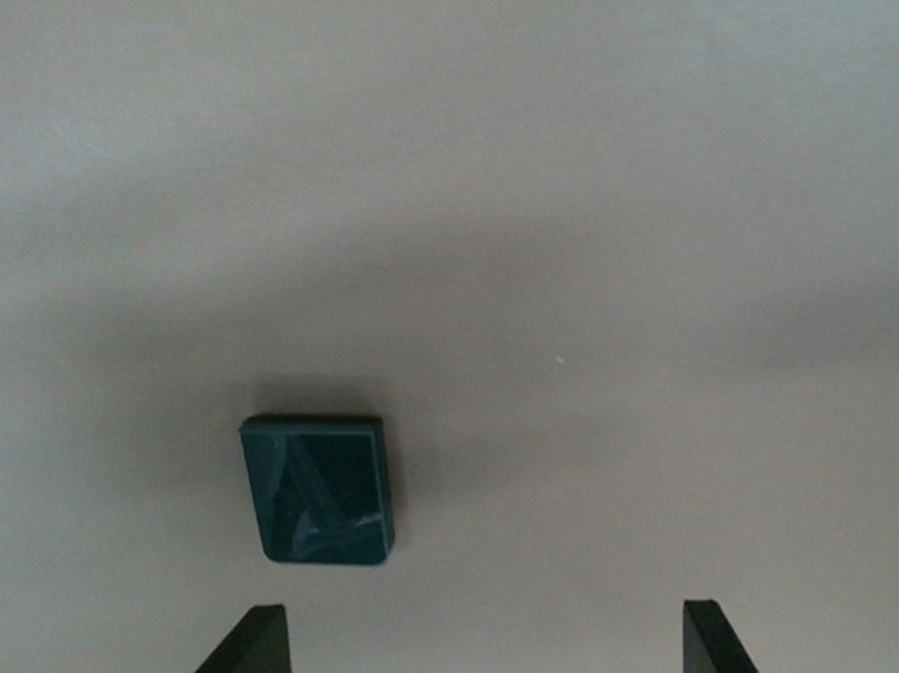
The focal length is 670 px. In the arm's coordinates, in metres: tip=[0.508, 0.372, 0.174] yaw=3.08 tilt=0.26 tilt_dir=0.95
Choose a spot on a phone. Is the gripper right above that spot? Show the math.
Phone: pixel (316, 488)
Where the gripper would land: (554, 374)
Gap right in the picture ≈ -0.122 m
Gap up in the picture ≈ -0.060 m
Picture right, in the arm's axes = (cos(yaw), sin(yaw)) = (cos(3.08), sin(3.08)) = (-0.998, 0.062)
Picture up, in the arm's axes = (-sin(yaw), cos(yaw)) = (-0.062, -0.998)
Move = gap right · picture right + gap up · picture up = -0.122 · (-0.998, 0.062) + (-0.060) · (-0.062, -0.998) = (0.125, 0.052) m
Goal = tip + move = (0.508, 0.372) + (0.125, 0.052) = (0.633, 0.424) m
Distance to move = √(0.125² + 0.052²) = 0.135 m
Lined up (within 0.02 m)? 0.135 ≥ 0.02, so no
